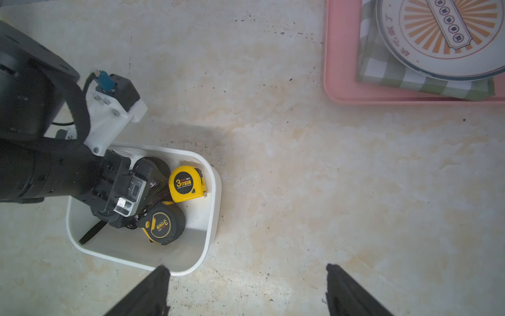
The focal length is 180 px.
For the fingers to line up with the pink tray @ (346, 91), the hand should shift 14.8 centimetres right.
Along the gripper's pointing direction, the black tape measure @ (162, 224) lies ahead of the fingertips by 14.7 centimetres.
In this image, the black tape measure @ (162, 224) sits on the gripper's left.
Along the gripper's pointing direction, the pink tray @ (346, 91) lies ahead of the fingertips by 23.3 centimetres.
